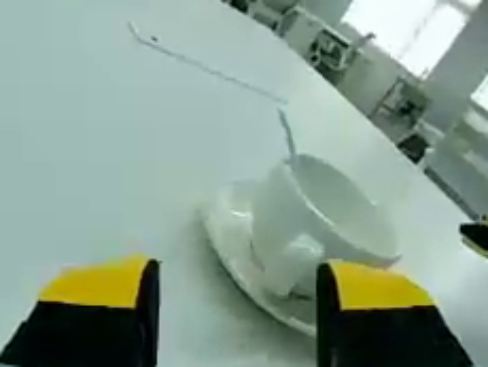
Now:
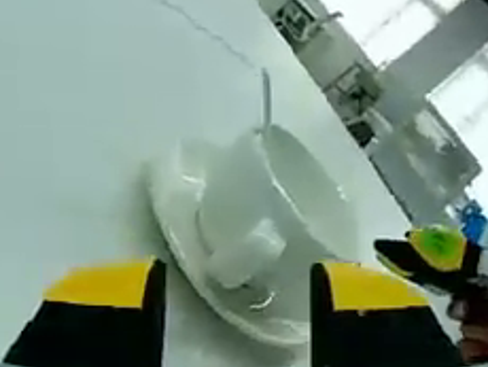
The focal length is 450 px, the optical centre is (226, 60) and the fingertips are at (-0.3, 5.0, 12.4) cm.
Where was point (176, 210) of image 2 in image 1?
[231, 241]
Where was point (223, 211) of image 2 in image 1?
[268, 233]
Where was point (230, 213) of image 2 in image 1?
[273, 234]
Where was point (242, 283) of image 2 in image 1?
[289, 290]
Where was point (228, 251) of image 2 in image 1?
[275, 264]
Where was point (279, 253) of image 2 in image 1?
[317, 258]
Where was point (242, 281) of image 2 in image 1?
[289, 288]
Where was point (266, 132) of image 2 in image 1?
[294, 161]
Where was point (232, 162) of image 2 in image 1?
[269, 192]
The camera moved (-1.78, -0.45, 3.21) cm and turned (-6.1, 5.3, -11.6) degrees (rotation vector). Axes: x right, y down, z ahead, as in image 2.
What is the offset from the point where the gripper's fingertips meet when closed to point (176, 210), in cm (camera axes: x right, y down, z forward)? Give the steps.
Match in image 1: (231, 241)
Lens distortion: too large to triangulate
Depth ≈ 21.9 cm
Right of the camera ≈ -2.5 cm
Down from the camera ≈ 7.6 cm
From the fingertips = (right, down, depth) - fingertips = (-2.5, 7.6, 21.9) - (-0.3, 5.0, 12.4) = (-2.2, 2.6, 9.5) cm
Between the fingers? no
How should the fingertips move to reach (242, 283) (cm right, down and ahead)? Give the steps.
Match in image 1: (289, 290)
Lens distortion: too large to triangulate
Depth ≈ 20.6 cm
Right of the camera ≈ 0.8 cm
Down from the camera ≈ 11.2 cm
From the fingertips = (right, down, depth) - fingertips = (0.8, 11.2, 20.6) - (-0.3, 5.0, 12.4) = (1.1, 6.2, 8.2) cm
Between the fingers? no
